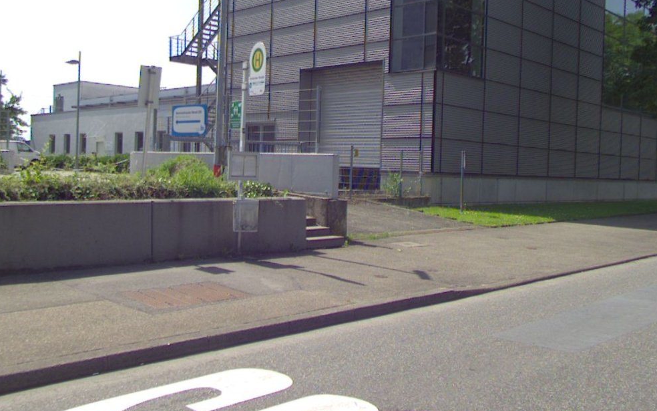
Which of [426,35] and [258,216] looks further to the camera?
[426,35]

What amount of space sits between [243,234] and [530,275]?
171 inches

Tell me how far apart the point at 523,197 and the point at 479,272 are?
58.2 feet

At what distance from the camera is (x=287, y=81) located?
26578 mm

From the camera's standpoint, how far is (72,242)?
8058 millimetres

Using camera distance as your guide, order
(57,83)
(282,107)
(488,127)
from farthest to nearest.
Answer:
(57,83) > (282,107) > (488,127)

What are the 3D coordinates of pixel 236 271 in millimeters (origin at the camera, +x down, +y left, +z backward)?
(831, 1220, -8658)

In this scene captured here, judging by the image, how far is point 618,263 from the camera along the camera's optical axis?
41.0 ft

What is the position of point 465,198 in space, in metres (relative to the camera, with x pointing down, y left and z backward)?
(-0.23, -3.92, -20.06)

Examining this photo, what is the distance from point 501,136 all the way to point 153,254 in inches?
744

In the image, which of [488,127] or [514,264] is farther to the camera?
[488,127]

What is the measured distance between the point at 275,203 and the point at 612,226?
11.2 metres

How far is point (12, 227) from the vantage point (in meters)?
7.46

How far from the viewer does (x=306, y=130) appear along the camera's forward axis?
2646 cm

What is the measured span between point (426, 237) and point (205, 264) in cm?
607

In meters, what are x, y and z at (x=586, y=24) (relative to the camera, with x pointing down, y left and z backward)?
(-7.71, -11.23, -30.74)

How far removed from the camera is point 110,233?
8486 mm

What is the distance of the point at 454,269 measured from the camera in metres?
10.4

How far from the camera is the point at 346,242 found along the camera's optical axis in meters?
12.2

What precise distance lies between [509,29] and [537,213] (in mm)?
8198

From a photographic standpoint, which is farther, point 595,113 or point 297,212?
point 595,113

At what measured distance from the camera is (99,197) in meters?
8.74

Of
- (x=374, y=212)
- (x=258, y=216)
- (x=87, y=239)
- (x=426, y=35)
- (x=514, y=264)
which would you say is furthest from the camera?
(x=426, y=35)
